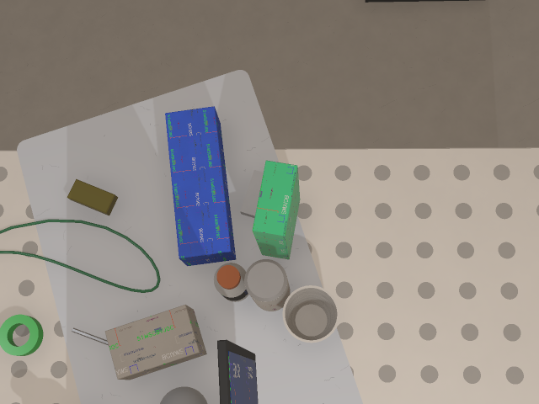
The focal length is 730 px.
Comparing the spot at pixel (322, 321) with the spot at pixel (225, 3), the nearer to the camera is the spot at pixel (322, 321).
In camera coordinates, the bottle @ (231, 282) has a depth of 94.4 centimeters.
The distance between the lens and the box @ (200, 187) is 100.3 centimeters.
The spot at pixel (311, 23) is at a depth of 211.6 centimeters.
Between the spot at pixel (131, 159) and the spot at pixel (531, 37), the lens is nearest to the spot at pixel (131, 159).
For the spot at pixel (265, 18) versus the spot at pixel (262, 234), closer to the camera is the spot at pixel (262, 234).
